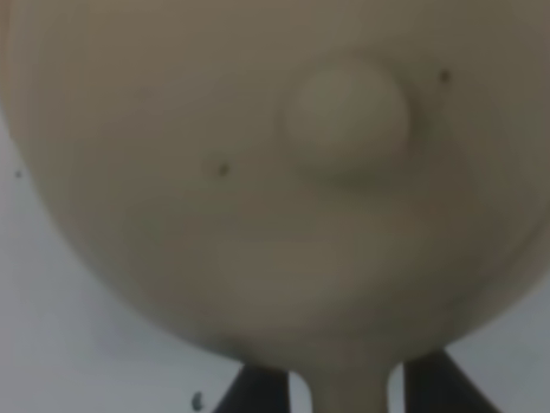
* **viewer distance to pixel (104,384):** 165 millimetres
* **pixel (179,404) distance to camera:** 168 millimetres
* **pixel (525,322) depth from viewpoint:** 170 millimetres
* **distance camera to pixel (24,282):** 158 millimetres
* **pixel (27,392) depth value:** 164 millimetres
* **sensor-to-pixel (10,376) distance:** 163 millimetres
